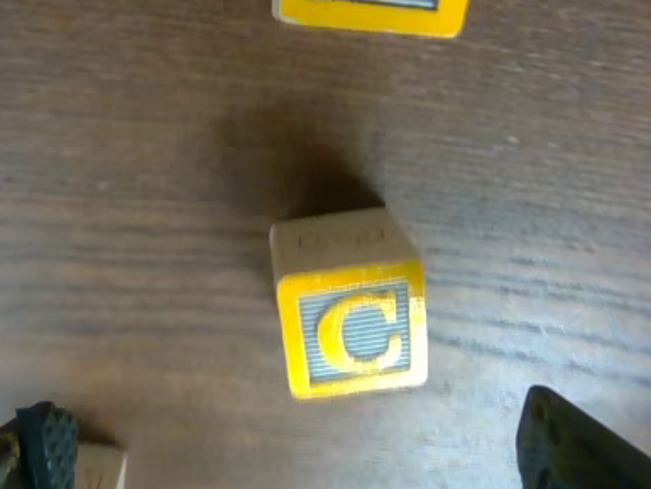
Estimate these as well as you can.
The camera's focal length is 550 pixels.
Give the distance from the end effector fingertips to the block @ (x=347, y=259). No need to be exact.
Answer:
My estimate: 36 mm.
